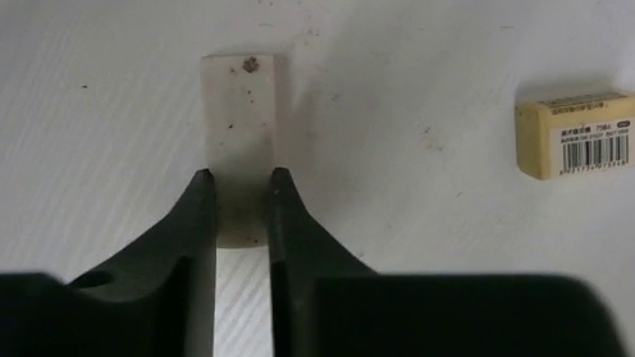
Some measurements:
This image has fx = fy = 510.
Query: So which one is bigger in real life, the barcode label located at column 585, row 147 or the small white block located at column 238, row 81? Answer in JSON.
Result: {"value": "small white block"}
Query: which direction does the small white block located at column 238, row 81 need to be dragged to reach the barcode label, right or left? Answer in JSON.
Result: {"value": "right"}
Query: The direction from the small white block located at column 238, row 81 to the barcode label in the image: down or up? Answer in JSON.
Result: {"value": "down"}
